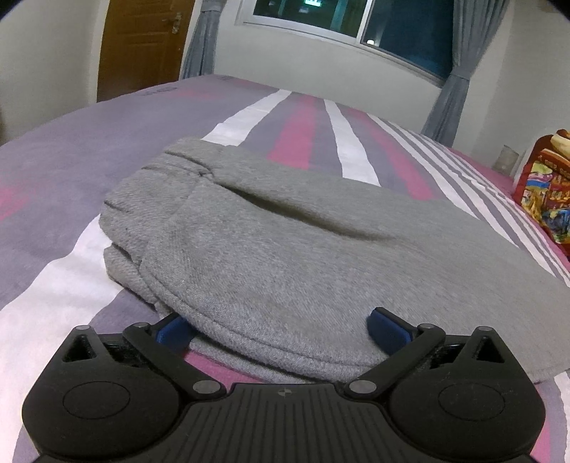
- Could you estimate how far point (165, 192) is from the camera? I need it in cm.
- About 15.4 centimetres
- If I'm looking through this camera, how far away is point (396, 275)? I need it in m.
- About 0.179 metres
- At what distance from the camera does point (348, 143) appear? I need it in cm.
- About 50.8 centimetres
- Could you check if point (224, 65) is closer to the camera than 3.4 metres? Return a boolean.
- True
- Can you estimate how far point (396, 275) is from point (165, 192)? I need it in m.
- About 0.165 metres
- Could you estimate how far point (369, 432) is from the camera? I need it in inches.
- About 1.8 inches
